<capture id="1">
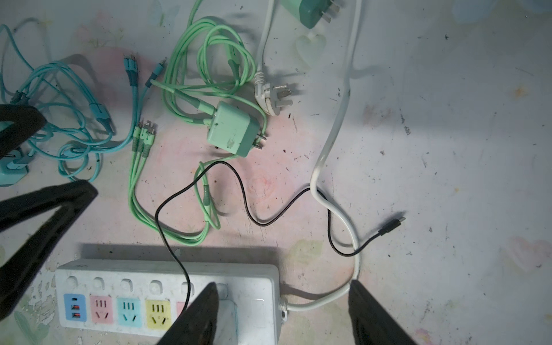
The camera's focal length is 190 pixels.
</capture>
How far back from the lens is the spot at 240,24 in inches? Somewhere near 9.2 inches.
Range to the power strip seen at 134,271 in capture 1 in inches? 9.4 inches.
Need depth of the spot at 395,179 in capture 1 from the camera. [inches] Looks like 8.3 inches.
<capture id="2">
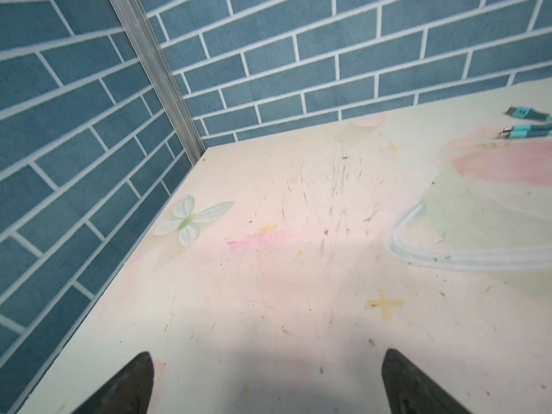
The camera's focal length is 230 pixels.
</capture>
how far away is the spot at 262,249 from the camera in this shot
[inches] 9.6 inches.
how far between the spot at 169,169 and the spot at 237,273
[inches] Looks like 12.7 inches.
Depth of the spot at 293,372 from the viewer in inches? Roughly 5.9 inches.
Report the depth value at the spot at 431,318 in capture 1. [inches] Its depth is about 8.3 inches.
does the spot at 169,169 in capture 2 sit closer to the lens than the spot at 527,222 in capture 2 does No.
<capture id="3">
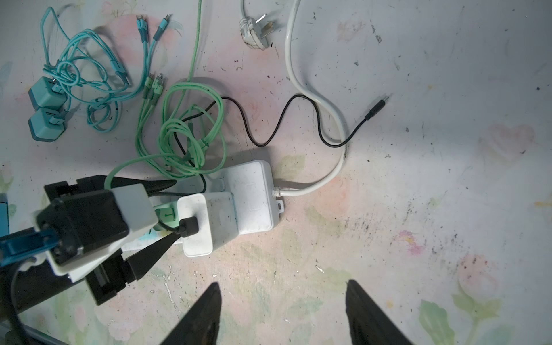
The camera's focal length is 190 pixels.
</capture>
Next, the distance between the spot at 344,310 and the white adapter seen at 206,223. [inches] Roughly 7.3 inches.
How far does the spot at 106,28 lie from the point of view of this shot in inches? I'd estimate 13.1 inches.
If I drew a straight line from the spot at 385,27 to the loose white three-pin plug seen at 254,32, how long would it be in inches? Looks like 5.9 inches.
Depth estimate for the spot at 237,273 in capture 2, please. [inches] I'd say 9.0 inches.
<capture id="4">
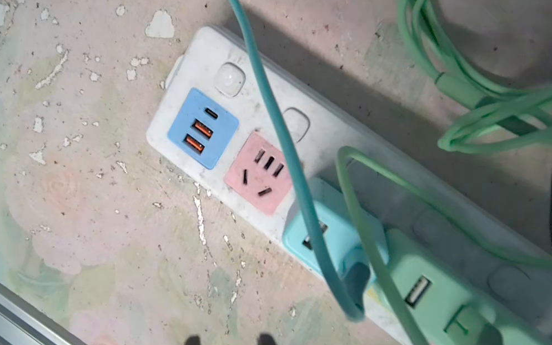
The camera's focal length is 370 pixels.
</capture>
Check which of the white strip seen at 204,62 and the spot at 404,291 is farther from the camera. The white strip seen at 204,62.
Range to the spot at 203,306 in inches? The camera is 10.8 inches from the spot at 203,306.
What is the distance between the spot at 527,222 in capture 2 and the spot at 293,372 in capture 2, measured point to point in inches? 8.4 inches
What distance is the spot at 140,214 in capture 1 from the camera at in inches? Around 10.5 inches.
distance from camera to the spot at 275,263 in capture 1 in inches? 9.4 inches from the camera.
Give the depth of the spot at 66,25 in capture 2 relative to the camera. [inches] It's 12.1 inches away.
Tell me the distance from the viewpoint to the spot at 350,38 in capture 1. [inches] Approximately 8.3 inches.
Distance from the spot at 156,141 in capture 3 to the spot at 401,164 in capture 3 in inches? 13.5 inches
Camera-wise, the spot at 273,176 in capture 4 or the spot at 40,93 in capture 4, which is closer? Should be the spot at 273,176 in capture 4.
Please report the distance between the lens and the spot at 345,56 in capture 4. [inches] Roughly 8.7 inches.
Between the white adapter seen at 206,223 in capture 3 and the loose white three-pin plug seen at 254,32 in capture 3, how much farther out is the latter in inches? Around 1.9 inches, I think.
